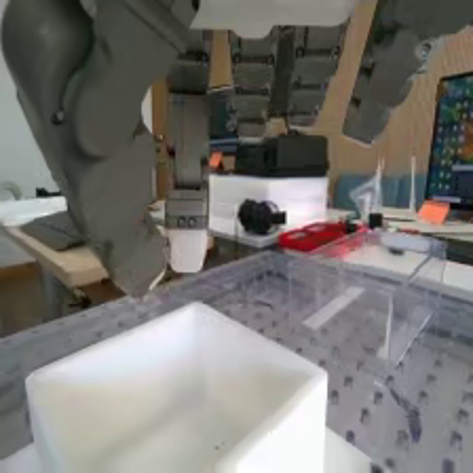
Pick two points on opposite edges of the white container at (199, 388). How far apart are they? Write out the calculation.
Real span ≈ 14.0 cm
Edge pixels: (28, 388), (326, 388)
Apparent span = 326 − 28 = 298 px
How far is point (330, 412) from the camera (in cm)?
20.8
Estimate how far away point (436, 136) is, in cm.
95.8
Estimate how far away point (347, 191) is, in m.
2.638
